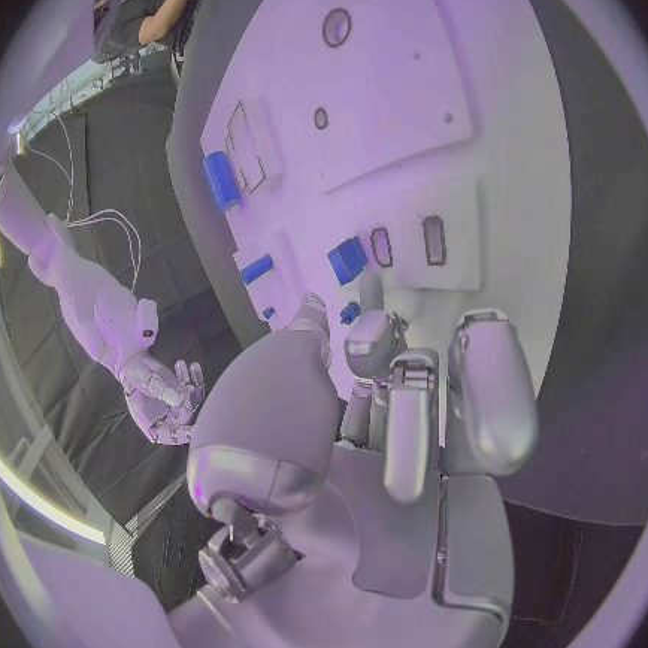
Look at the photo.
- How far into the scene is the spot at (375, 218), counting from the camera?
- About 123 mm.
- how far away is the spot at (245, 141) from the spot at (279, 242)
- About 90 mm.
- Camera-to-spot at (233, 282) range?
- About 424 mm.
- Give the depth of the spot at (182, 348) relative to the camera.
- About 903 mm.
- Please determine whether the spot at (344, 377) is closer to the camera than the spot at (245, 141). Return a boolean.
- False
- Compare the depth of the spot at (279, 242) and the spot at (173, 166). Which is farther?
- The spot at (173, 166).
- From the spot at (173, 166), how far is the spot at (375, 218)?
- About 581 mm.
